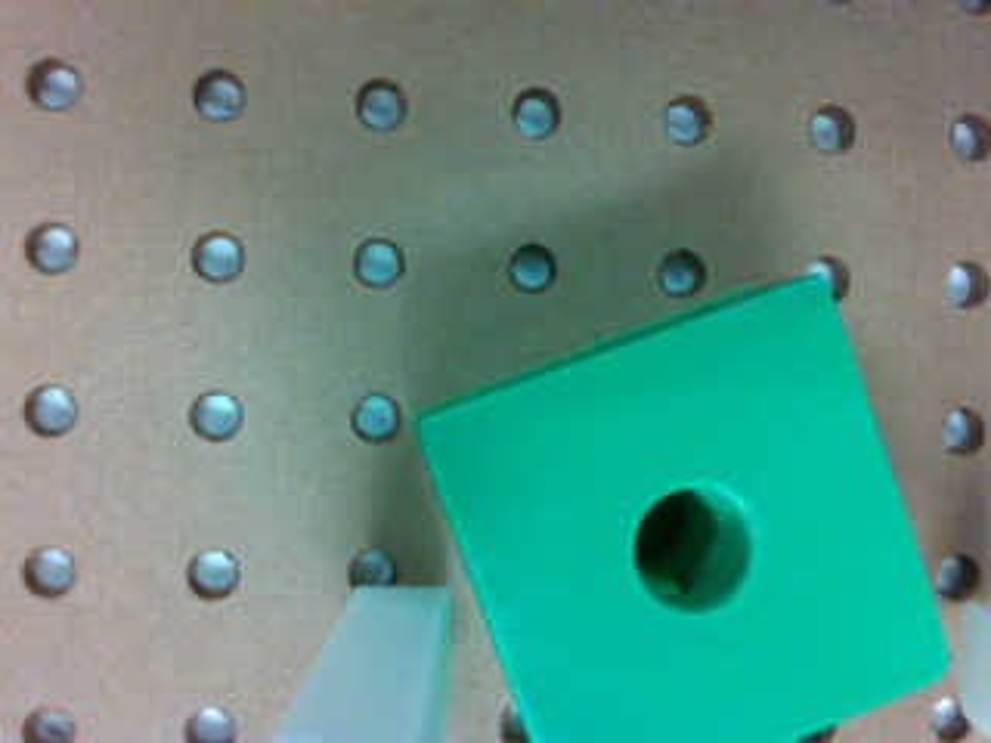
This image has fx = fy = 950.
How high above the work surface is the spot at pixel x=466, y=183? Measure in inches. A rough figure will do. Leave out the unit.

0

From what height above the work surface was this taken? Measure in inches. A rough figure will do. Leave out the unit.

6

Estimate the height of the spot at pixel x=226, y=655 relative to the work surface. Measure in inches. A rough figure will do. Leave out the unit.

0

